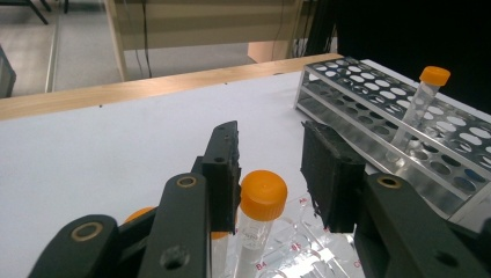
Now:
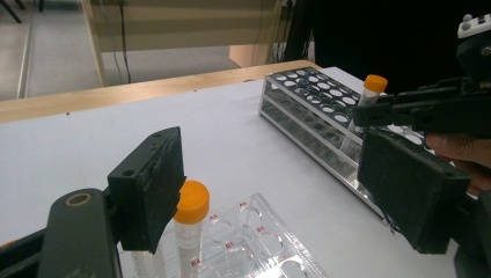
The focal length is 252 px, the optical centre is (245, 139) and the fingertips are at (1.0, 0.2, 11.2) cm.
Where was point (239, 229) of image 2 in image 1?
[301, 229]
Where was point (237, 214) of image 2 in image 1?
[299, 212]
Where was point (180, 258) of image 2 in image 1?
[240, 260]
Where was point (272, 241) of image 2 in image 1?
[340, 242]
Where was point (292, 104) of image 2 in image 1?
[332, 96]
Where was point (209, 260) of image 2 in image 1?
[274, 262]
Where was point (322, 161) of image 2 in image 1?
[367, 155]
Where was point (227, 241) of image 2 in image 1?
[291, 242]
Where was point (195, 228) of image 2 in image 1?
[266, 226]
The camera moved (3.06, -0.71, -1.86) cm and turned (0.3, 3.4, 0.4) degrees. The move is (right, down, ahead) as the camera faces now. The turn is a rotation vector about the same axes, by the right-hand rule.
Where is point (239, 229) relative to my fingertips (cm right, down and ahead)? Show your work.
Match in image 1: (301, 229)
Lens distortion: small
Corrected for the turn = (301, 229) rotated by (-0.3, -3.4, -0.4) degrees = (286, 229)
Parallax in x = 286 − 239 = 47 px
Pixels from centre = 286 − 245 = 41 px
Depth = (focal length × move right − pixels from centre × move ahead) / parallax = (252 × 3.06 − 41 × (-1.86)) / 47 = (771.12 − (-76.26)) / 47 = 847.38 / 47 = 18.0 cm
Right of the camera = (x − centre x) × depth / focal length = (239 − 245) × 18.0 / 252 = -0.4 cm
Down from the camera = (y − centre y) × depth / focal length = (229 − 139) × 18.0 / 252 = 6.4 cm
Offset = (right, down, depth) − fingertips = (-0.4, 6.4, 18.0) − (1.0, 0.2, 11.2) = (-1.4, 6.2, 6.8) cm
Between the fingers? no
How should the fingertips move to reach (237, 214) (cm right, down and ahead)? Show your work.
Match in image 1: (299, 212)
Lens distortion: small
Corrected for the turn = (299, 212) rotated by (-0.3, -3.4, -0.4) degrees = (284, 212)
Parallax in x = 284 − 237 = 47 px
Pixels from centre = 284 − 245 = 39 px
Depth = (focal length × move right − pixels from centre × move ahead) / parallax = (252 × 3.06 − 39 × (-1.86)) / 47 = (771.12 − (-72.54)) / 47 = 843.66 / 47 = 18.0 cm
Right of the camera = (x − centre x) × depth / focal length = (237 − 245) × 18.0 / 252 = -0.6 cm
Down from the camera = (y − centre y) × depth / focal length = (214 − 139) × 18.0 / 252 = 5.4 cm
Offset = (right, down, depth) − fingertips = (-0.6, 5.4, 18.0) − (1.0, 0.2, 11.2) = (-1.6, 5.2, 6.8) cm
Between the fingers? no
